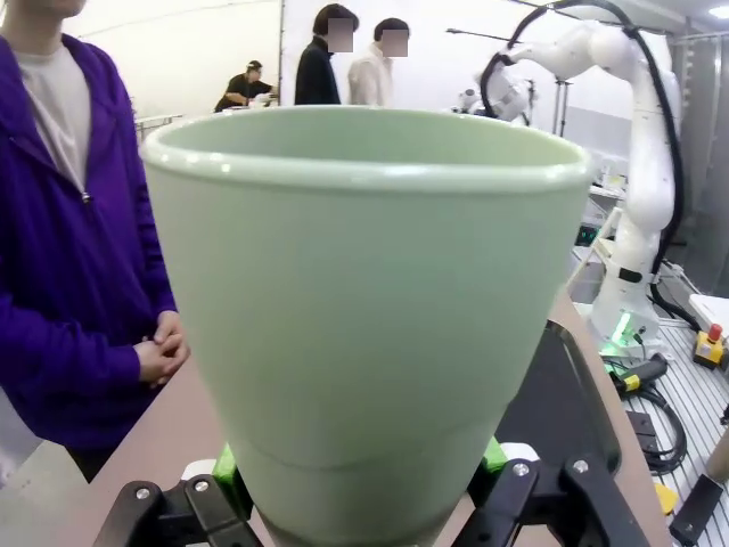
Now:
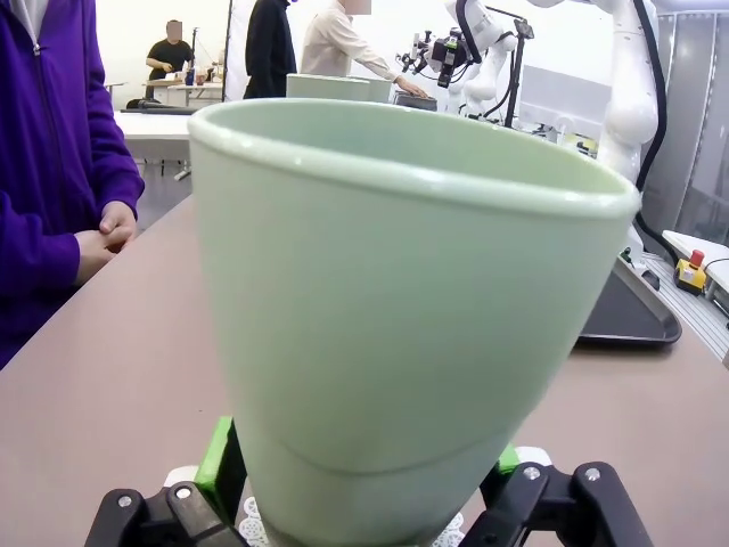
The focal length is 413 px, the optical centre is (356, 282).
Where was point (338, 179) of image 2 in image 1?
moved
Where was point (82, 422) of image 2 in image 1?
hidden
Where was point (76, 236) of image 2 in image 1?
[135, 348]
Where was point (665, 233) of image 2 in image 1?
[691, 299]
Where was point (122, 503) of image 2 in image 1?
on the gripper
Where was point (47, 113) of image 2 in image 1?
[101, 248]
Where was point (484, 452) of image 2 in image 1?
on the gripper
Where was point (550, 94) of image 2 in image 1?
[595, 134]
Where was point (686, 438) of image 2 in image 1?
out of view
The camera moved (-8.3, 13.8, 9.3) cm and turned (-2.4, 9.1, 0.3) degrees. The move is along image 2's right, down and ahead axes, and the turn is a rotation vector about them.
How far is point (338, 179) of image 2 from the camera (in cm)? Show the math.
In image 1: it moved, so can't triangulate
Estimated depth ≈ 5.0 cm
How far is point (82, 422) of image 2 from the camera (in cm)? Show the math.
In image 1: hidden, so can't triangulate
Estimated depth ≈ 17.9 cm
